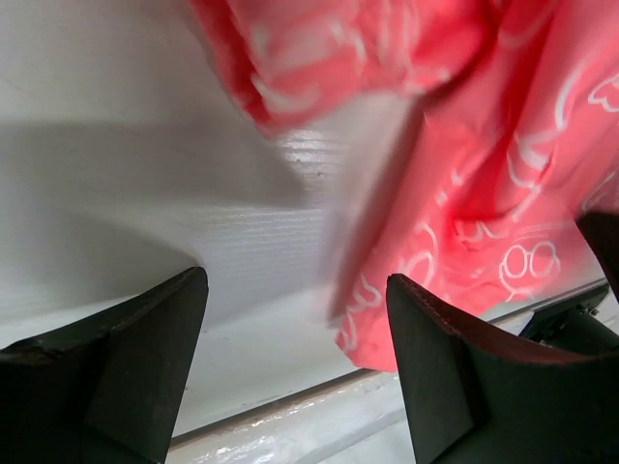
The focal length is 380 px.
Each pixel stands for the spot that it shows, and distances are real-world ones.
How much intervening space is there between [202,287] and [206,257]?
1.2cm

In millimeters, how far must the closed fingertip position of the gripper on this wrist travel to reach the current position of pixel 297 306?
48

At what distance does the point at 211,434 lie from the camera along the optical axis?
22.3cm

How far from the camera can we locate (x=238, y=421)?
23.2 cm

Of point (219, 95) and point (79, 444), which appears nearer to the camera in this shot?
point (79, 444)

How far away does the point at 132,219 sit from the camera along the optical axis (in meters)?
0.120

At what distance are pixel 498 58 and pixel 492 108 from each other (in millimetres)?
17

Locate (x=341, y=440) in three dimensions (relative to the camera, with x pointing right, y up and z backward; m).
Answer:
(0.030, -0.189, -0.349)

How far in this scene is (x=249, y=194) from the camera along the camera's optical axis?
0.137 metres

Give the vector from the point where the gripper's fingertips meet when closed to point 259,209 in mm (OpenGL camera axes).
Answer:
(-13, 27, 6)

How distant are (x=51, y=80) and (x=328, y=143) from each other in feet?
0.281

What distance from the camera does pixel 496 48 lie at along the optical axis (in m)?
0.130

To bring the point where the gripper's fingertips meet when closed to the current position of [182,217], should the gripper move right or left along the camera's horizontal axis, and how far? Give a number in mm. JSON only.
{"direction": "left", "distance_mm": 37}

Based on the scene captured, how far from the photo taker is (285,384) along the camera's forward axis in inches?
9.34

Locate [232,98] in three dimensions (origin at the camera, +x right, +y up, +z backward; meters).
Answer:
(-0.023, 0.041, -0.113)

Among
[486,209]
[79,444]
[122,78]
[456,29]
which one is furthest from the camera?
[486,209]

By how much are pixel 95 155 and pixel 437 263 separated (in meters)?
0.144

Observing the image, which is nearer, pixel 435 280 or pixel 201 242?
pixel 201 242

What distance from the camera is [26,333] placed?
125mm

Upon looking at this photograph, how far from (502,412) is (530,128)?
113 mm

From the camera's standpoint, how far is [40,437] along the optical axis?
64 mm

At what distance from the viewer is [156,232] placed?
0.127 meters

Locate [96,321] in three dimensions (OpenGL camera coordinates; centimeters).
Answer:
(-5.1, -2.1, -9.1)

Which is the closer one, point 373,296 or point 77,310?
point 77,310

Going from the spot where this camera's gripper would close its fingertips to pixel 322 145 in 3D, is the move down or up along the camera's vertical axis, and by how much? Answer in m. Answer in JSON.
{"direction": "up", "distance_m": 0.050}

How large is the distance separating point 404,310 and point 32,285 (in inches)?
4.57

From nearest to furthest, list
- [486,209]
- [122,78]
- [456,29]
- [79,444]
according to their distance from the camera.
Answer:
[79,444] < [122,78] < [456,29] < [486,209]
